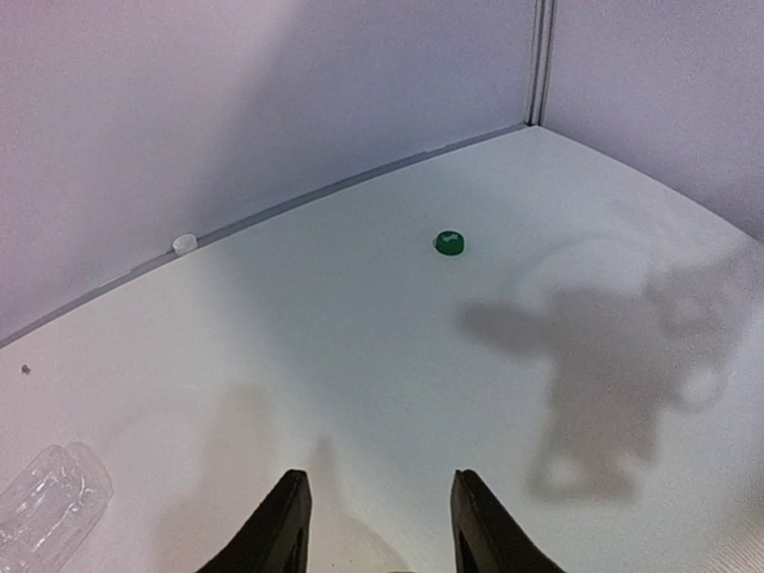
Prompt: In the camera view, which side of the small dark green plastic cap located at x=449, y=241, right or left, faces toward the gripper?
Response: left

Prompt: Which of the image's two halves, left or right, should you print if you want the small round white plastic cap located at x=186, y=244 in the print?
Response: left

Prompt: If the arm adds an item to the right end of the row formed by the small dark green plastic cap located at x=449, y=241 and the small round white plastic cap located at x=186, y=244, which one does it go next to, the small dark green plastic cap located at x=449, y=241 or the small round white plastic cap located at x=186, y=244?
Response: the small dark green plastic cap

